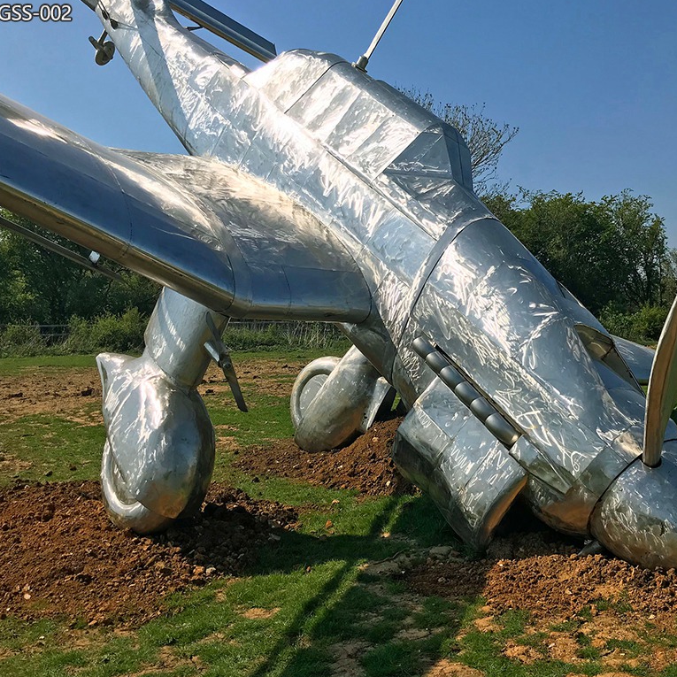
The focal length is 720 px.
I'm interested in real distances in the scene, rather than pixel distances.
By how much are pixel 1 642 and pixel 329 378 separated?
5.03 metres

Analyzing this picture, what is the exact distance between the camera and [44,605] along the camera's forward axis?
5.51 meters

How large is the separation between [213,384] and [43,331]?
19.5 m

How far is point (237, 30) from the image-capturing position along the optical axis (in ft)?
33.4

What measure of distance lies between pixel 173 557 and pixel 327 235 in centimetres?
307

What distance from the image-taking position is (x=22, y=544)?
21.1ft

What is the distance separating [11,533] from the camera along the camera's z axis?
6.73 meters

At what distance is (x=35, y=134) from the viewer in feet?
14.7

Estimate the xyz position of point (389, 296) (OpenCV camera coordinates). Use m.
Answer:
(0.42, -0.34, 5.89)

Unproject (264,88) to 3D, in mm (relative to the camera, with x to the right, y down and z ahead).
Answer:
(-758, -2546, 7413)

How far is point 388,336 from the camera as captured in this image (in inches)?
232

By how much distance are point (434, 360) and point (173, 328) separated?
263 cm

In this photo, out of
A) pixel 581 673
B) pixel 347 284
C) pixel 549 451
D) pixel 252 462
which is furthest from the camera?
pixel 252 462

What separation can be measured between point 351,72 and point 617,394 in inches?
159

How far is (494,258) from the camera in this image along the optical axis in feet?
18.4

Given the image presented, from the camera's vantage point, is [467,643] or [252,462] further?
[252,462]

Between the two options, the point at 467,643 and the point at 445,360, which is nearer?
the point at 467,643

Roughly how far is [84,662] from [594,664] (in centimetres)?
318

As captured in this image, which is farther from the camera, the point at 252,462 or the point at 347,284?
the point at 252,462

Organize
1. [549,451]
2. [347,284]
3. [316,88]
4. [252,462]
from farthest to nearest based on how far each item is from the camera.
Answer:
1. [252,462]
2. [316,88]
3. [347,284]
4. [549,451]

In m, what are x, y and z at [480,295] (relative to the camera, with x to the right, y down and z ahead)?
(1.07, -0.33, 5.45)

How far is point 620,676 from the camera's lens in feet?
12.7

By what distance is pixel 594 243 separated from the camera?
1541 inches
